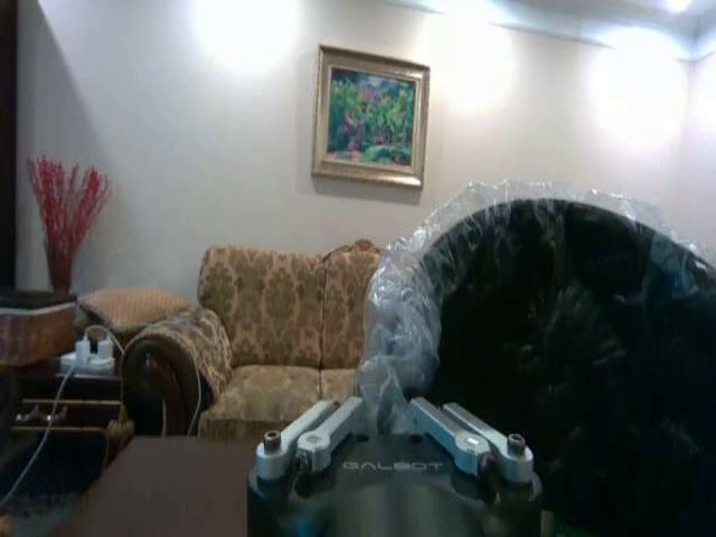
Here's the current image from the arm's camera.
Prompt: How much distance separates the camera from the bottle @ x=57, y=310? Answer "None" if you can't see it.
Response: None

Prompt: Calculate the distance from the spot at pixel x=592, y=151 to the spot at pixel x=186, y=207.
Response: 306 cm.

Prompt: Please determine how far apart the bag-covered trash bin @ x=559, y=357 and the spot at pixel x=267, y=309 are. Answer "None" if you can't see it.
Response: 204 cm.

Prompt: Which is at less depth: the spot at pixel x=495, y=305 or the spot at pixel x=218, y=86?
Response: The spot at pixel x=495, y=305.

